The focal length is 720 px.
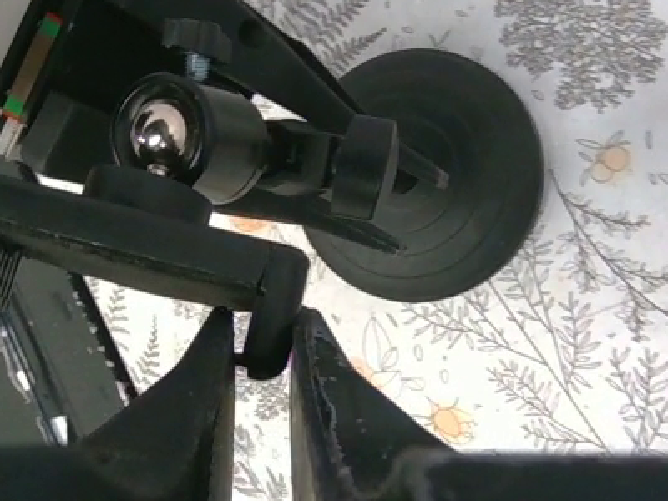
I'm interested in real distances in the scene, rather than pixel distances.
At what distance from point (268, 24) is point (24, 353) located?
0.311 meters

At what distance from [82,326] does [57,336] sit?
2.1 cm

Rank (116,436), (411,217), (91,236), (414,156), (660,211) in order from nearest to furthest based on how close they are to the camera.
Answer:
1. (116,436)
2. (91,236)
3. (414,156)
4. (660,211)
5. (411,217)

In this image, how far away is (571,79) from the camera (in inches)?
12.11

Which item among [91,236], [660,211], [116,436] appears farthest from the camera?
[660,211]

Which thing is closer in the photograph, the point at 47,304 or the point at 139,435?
the point at 139,435

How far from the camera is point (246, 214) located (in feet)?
0.729

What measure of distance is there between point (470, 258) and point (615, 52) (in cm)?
10.2

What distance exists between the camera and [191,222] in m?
0.131

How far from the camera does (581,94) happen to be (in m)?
0.306

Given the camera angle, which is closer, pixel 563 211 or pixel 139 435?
pixel 139 435

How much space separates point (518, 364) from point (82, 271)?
22.5 cm

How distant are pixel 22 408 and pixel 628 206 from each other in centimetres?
35.4

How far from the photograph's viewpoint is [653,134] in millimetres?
297

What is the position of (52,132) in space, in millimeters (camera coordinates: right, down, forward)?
(-73, -30, 180)

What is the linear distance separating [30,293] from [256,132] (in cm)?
31.1

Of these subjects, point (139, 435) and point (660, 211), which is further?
point (660, 211)

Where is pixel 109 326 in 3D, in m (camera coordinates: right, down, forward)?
(-0.129, 0.044, 0.406)

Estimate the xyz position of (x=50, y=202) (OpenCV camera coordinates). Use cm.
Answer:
(-5.3, -0.9, 13.0)

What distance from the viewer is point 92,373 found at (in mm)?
411

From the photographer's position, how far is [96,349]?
0.409 meters

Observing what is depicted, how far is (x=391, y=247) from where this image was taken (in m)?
0.249

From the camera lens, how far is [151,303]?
39.4cm
